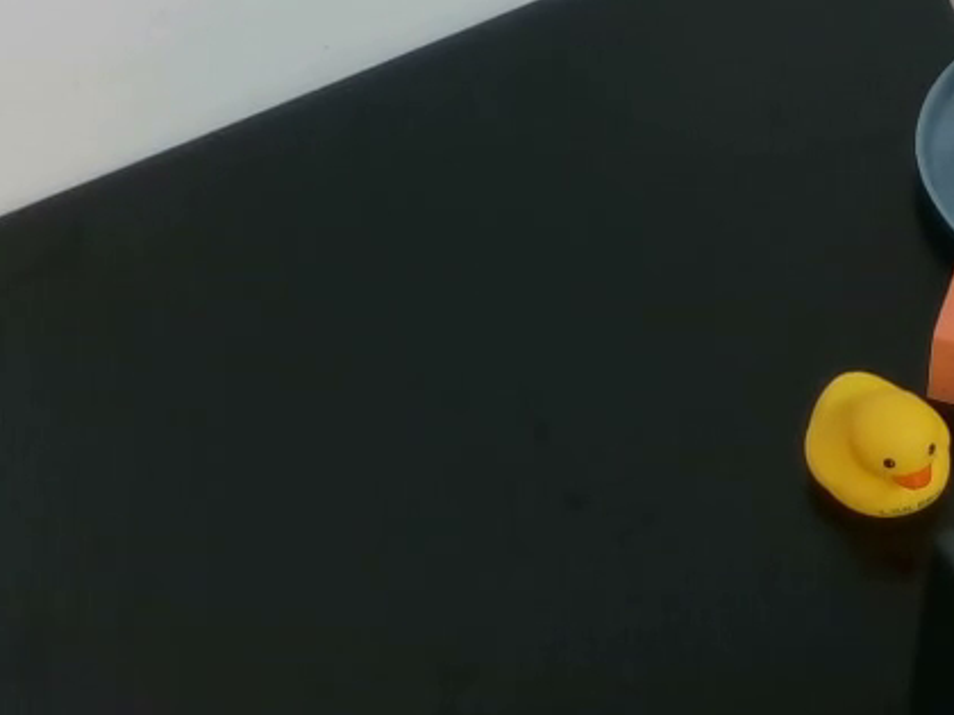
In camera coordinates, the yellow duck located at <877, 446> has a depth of 45cm.
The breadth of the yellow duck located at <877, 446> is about 5cm.
